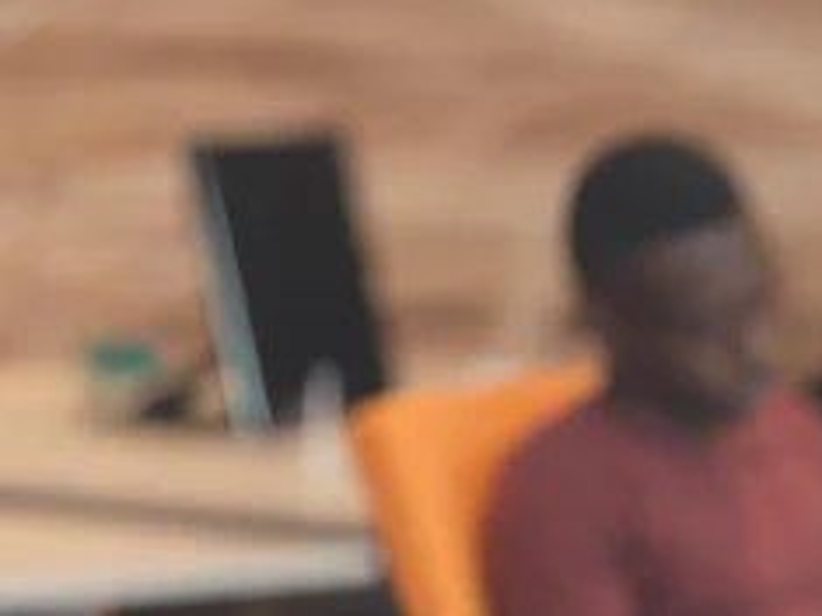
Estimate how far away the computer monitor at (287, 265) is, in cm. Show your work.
Edge pixels: (246, 141), (293, 422)
Real size ≈ 37.5 cm
Apparent size = √((293 - 246)² + (422 - 141)²) = 285 px
Focal length ≈ 6840 px
Depth = focal length × real size / apparent size = 6840 × 37.5 / 285 = 900.0 cm
